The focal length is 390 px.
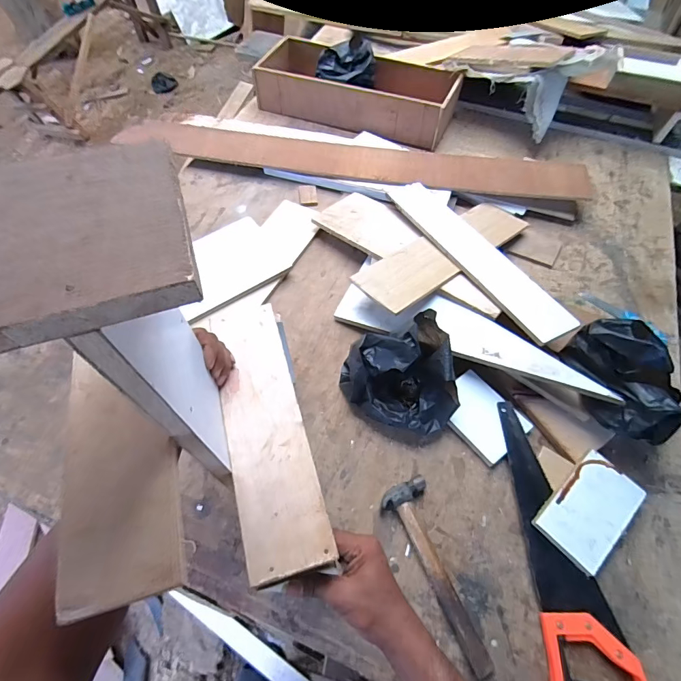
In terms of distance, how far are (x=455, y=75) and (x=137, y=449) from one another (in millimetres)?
1211

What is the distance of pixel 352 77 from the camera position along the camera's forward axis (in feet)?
3.542

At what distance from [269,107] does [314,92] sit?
0.149 metres

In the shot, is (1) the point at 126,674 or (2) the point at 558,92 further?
(1) the point at 126,674

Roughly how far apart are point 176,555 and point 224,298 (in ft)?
1.935

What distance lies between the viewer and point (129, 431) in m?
0.320

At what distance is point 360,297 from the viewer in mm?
799

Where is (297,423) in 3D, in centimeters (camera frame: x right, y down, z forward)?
(-5.1, 9.7, 46.2)

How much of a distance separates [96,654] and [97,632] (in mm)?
16

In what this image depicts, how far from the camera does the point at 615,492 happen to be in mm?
609

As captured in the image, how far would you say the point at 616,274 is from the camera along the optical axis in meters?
0.886

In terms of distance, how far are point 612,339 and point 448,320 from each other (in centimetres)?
26.0

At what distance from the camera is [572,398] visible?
0.665 meters

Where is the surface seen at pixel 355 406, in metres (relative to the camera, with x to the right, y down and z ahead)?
(0.026, 0.116, 0.699)

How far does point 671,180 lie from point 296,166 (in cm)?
99.8

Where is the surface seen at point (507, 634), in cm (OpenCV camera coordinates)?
(22.9, 40.4, 54.3)

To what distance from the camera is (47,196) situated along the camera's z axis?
0.228 m

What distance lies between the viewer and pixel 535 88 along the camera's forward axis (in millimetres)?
998

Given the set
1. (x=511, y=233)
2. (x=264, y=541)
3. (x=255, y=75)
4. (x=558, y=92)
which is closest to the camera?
(x=264, y=541)

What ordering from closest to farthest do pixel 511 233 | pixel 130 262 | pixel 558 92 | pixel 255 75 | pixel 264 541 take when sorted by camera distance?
pixel 130 262 → pixel 264 541 → pixel 511 233 → pixel 558 92 → pixel 255 75

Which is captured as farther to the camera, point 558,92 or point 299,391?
point 558,92

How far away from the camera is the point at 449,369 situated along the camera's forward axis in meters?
0.649

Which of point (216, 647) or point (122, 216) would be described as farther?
point (216, 647)
